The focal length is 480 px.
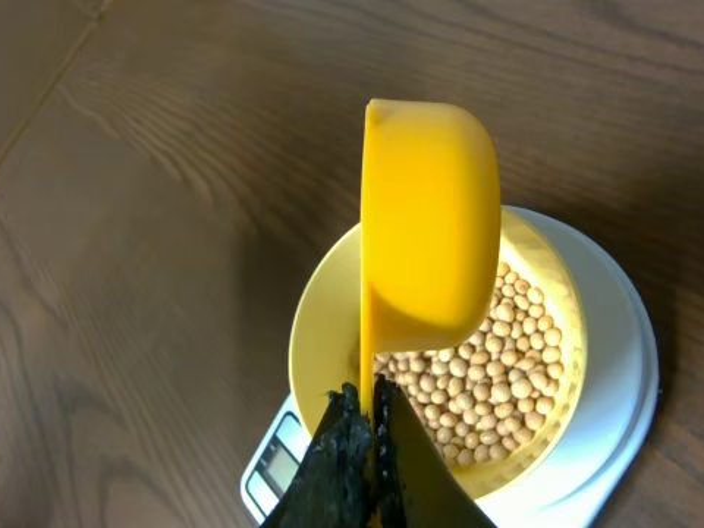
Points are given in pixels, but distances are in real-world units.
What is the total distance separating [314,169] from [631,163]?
8.40 inches

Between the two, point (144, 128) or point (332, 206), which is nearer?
point (332, 206)

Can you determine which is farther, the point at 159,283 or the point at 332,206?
the point at 159,283

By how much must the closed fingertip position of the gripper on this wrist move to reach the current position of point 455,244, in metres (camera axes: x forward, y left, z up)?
(0.002, -0.021, 0.038)

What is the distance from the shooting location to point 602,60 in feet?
0.907

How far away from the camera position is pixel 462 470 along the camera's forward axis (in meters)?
0.190

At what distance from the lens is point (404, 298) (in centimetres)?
9.7

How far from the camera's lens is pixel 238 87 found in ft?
1.531

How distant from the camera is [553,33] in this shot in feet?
0.988

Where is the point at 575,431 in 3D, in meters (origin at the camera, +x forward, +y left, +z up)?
(0.182, -0.086, -0.065)

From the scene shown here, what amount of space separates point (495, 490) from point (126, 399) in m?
0.324

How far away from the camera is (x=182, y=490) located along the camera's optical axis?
1.048 feet

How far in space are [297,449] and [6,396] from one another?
38.3cm

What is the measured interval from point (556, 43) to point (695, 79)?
8.4cm

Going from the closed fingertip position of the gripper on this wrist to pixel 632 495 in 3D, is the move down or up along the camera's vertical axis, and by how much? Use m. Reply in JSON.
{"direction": "down", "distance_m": 0.062}

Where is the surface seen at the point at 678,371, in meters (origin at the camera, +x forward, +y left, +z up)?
(0.204, -0.142, -0.047)

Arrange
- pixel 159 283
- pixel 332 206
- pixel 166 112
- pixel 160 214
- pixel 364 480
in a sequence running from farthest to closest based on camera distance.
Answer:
1. pixel 166 112
2. pixel 160 214
3. pixel 159 283
4. pixel 332 206
5. pixel 364 480

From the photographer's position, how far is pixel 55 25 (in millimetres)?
712

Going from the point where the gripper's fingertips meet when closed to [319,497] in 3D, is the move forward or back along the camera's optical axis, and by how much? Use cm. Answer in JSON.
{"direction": "back", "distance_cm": 3.4}

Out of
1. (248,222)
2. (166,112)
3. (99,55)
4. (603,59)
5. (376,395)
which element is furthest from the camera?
(99,55)

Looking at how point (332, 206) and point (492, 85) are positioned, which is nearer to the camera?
point (492, 85)

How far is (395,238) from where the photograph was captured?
0.096 metres

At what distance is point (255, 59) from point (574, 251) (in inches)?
14.91

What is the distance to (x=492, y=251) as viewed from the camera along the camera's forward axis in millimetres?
102

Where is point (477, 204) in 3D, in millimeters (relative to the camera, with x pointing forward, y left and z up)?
(100, -26, 12)

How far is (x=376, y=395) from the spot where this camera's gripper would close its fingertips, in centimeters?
1.2

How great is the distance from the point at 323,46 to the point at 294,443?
0.331 m
